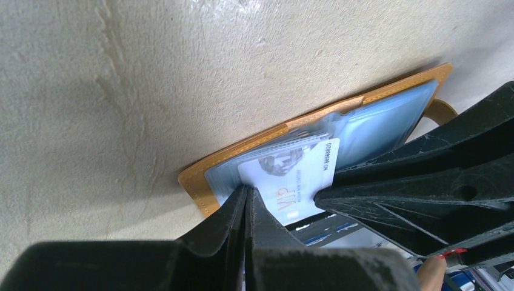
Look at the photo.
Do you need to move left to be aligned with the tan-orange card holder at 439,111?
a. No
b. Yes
a
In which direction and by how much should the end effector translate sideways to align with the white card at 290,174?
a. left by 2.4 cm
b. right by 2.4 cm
b
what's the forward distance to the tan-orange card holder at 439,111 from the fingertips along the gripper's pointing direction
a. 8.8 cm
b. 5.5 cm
b
